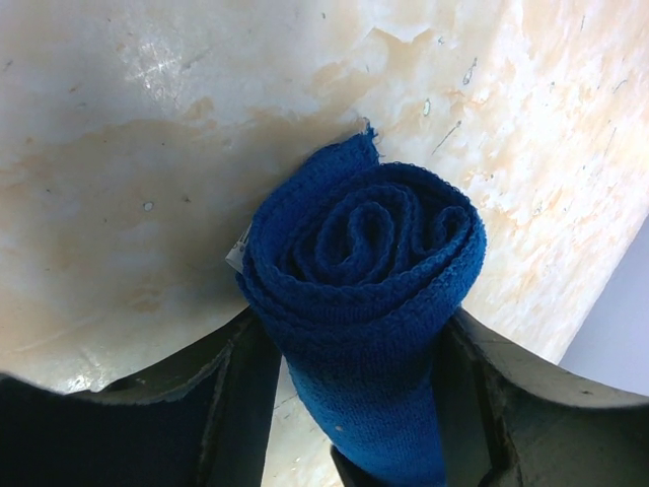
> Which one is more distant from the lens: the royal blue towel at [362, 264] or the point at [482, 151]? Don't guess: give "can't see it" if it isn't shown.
The point at [482, 151], I'd say.
